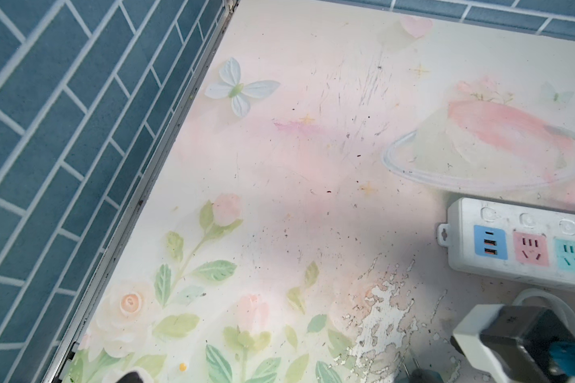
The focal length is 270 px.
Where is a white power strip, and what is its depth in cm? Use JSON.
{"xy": [482, 250], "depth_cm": 30.3}
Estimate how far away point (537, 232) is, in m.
0.307
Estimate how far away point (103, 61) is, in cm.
32.9
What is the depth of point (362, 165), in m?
0.383
